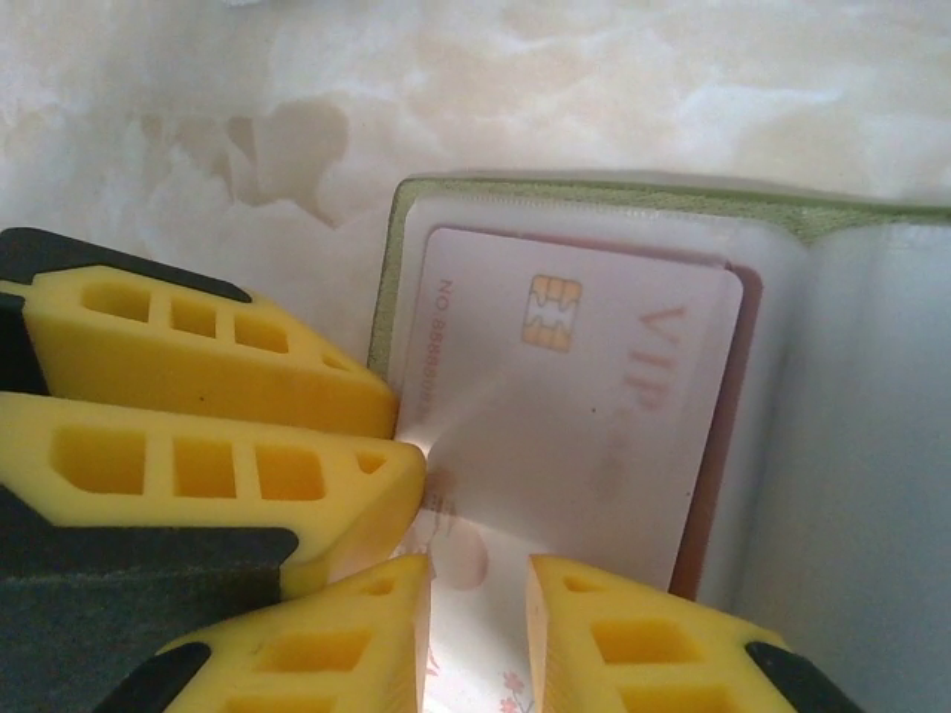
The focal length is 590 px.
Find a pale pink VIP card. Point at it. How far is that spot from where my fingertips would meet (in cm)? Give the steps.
Where the fingertips would meet: pixel (479, 583), depth ≈ 9.3 cm
Pale pink VIP card: pixel (562, 379), depth ≈ 9.7 cm
Ahead = object depth - fingertip depth = 9.7 - 9.3 = 0.4 cm
Right of the fingertips ≈ 1.4 cm
Down from the fingertips ≈ -3.3 cm
Distance = √(ahead² + right² + down²) = √(0.4² + 1.4² + (-3.3)²) = 3.6 cm
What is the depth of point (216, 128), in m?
0.147
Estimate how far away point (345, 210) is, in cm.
12.8
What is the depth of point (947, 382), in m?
0.079
